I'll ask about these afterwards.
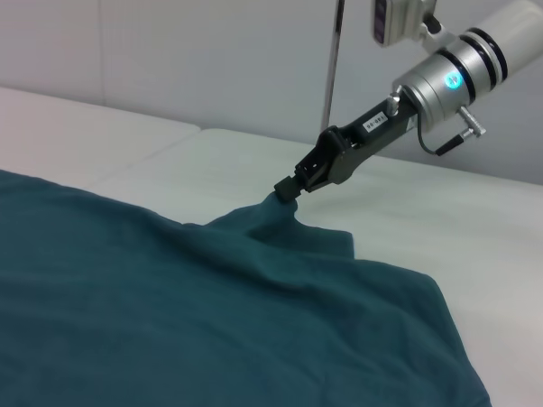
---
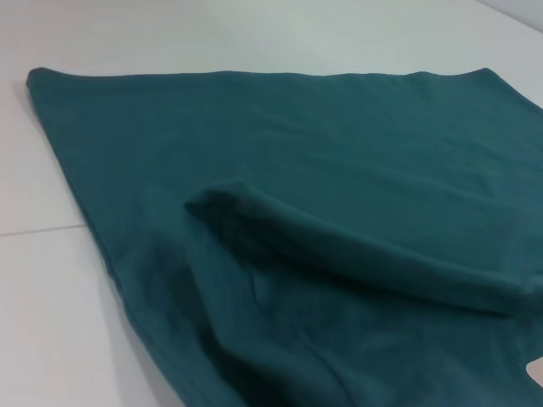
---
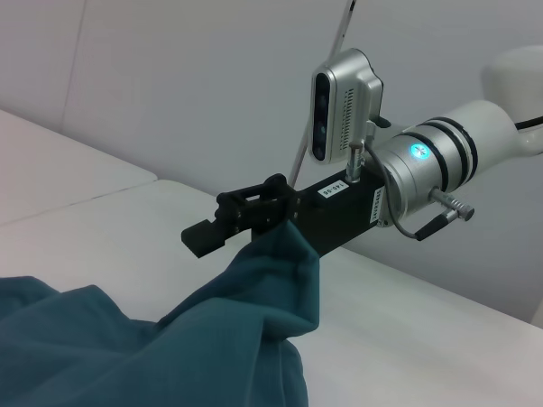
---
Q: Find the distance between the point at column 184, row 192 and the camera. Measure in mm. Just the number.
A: 795
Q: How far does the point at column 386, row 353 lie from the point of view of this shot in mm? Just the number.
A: 517
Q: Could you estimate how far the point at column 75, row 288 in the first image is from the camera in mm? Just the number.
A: 415
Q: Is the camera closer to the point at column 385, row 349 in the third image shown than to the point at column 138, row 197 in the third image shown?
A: yes
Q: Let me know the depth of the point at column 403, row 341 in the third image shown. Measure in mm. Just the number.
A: 553
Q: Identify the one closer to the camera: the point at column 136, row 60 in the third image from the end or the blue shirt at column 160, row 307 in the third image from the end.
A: blue shirt at column 160, row 307 in the third image from the end
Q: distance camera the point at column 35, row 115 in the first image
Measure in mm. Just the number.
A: 849
